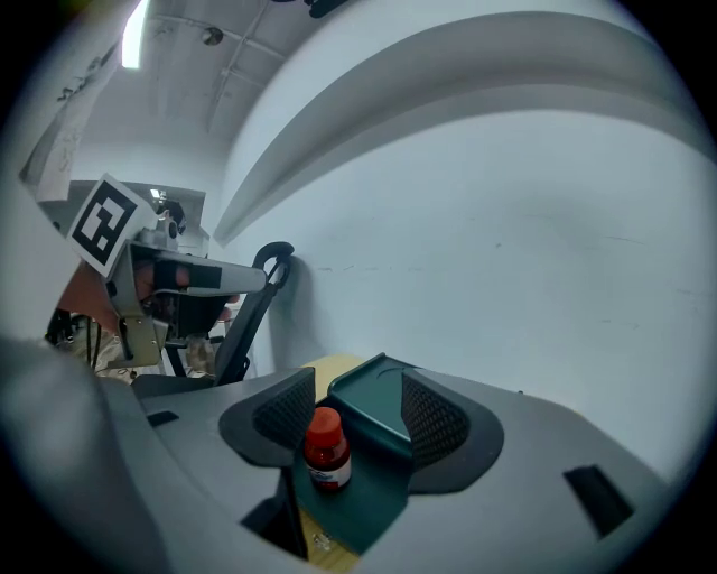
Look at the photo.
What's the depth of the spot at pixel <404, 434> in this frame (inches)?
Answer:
Close to 6.0 in.
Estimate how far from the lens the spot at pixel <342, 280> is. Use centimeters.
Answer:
Approximately 48.7 cm.
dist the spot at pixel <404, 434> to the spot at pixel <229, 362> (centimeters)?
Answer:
I get 43.3 cm.
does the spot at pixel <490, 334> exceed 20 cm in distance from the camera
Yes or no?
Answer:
Yes
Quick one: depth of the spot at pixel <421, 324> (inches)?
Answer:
Close to 13.5 in.
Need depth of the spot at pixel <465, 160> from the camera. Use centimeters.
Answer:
It's about 26.5 cm away.
